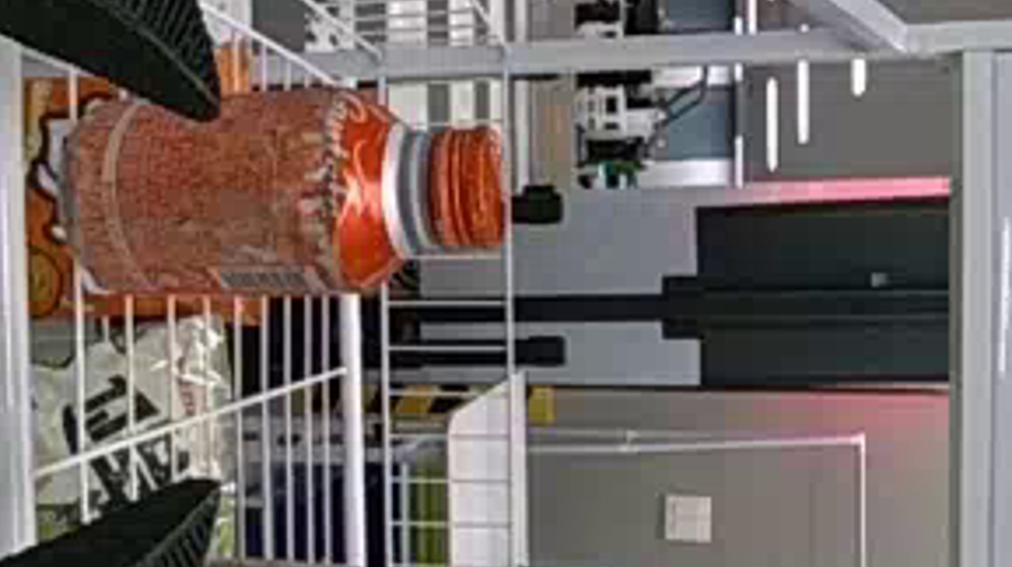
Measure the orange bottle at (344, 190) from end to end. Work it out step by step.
Actual size ~ 13.1 cm
Edge pixels: (64, 190), (502, 190)
Size in the image = 502 - 64 = 438 px
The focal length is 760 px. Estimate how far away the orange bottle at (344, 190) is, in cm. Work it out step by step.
Distance = focal length * actual size / size in the image = 760 * 13.1 / 438 = 22.7 cm
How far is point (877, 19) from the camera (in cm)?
36.6
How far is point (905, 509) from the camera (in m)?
1.92
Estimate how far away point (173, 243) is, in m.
0.22
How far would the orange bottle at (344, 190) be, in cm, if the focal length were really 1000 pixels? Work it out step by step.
Distance = focal length * actual size / size in the image = 1000 * 13.1 / 438 = 29.9 cm
